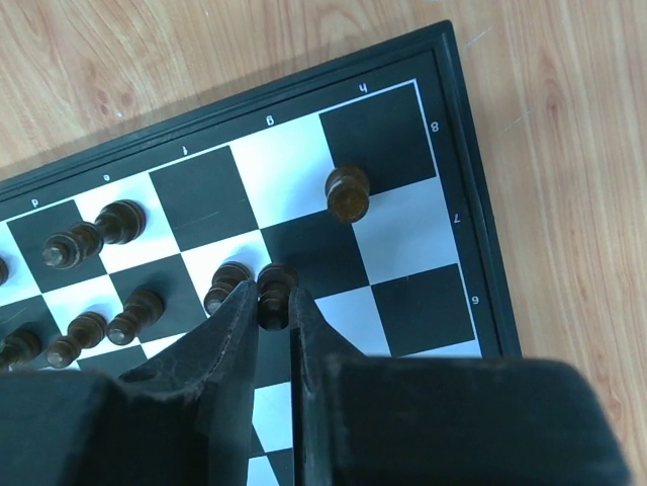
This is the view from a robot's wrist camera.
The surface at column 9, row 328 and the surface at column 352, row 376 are 22.1 cm apart.
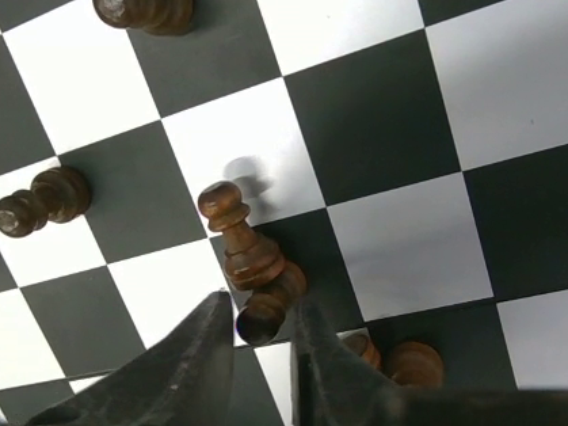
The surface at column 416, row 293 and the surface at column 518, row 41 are 6.8 cm apart.
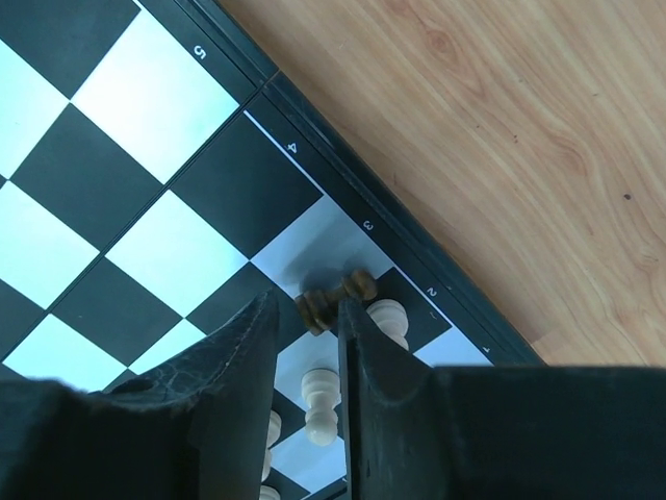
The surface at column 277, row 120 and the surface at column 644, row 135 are 12.8 cm apart.
